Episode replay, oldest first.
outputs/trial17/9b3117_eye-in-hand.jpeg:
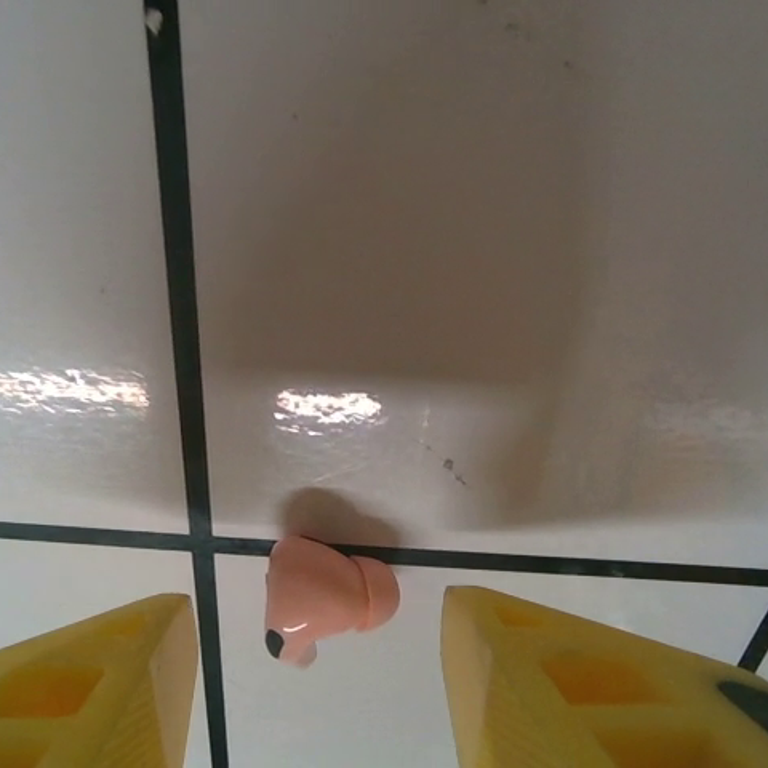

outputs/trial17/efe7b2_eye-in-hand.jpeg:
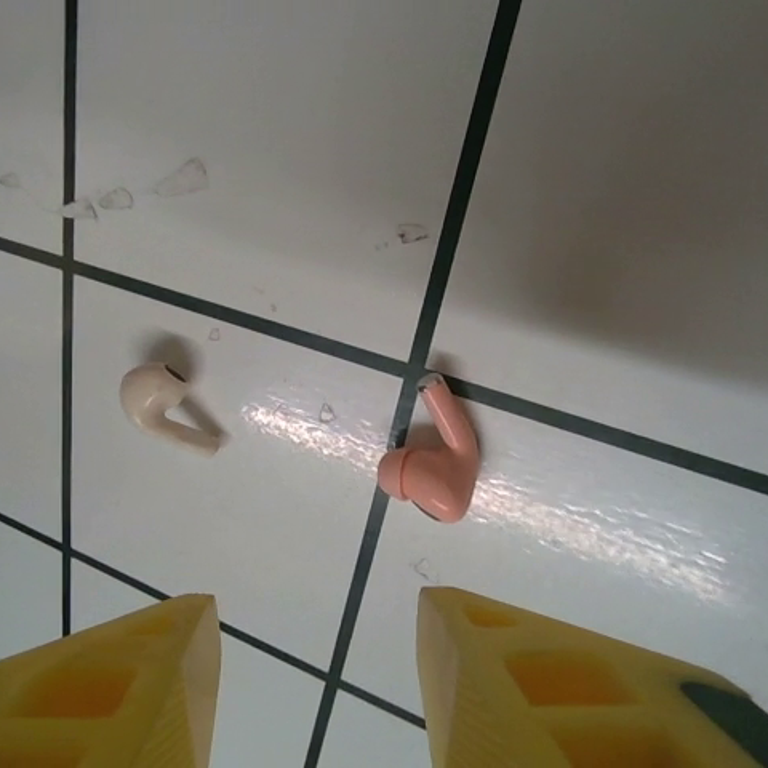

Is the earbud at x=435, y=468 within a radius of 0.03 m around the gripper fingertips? No.
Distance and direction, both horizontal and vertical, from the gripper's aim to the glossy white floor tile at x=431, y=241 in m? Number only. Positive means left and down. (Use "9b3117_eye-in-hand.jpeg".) -0.014, -0.054
